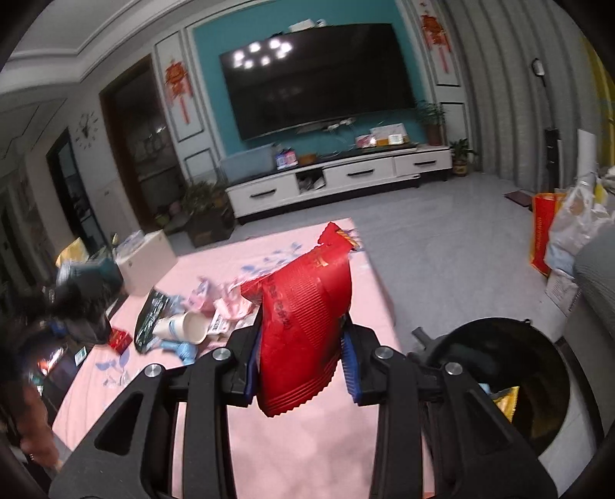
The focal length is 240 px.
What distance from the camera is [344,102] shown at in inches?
71.63

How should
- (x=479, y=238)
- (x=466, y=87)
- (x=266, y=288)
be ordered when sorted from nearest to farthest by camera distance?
(x=266, y=288) → (x=479, y=238) → (x=466, y=87)

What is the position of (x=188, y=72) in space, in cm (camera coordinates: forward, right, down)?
(164.0, -114.6, -175.9)

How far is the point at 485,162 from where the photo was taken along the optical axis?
1884 mm

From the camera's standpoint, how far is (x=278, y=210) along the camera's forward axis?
2093mm

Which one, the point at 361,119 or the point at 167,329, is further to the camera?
the point at 361,119

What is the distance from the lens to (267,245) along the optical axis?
0.642m

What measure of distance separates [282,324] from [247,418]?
0.244 m

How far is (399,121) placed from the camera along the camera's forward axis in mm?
1898

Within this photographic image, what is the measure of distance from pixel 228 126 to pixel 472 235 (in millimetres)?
2190

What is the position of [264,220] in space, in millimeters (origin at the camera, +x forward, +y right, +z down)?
(2087, -360, -256)

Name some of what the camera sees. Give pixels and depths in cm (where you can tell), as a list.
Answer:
- red foil snack wrapper (304,326): 8.5 cm
- pink floral tablecloth (308,441): 19.5 cm
- black-lined trash bin (538,384)
- tipped paper cup (185,326): 32.9 cm
- green packet (152,315): 40.4 cm

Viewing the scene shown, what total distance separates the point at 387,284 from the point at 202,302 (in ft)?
2.713

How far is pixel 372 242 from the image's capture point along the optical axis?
1.338 m

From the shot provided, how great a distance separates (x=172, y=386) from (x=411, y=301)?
0.959m

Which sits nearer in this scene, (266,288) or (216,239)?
(266,288)

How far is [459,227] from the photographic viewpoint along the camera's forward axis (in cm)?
122.7

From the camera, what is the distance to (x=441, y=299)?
830 millimetres
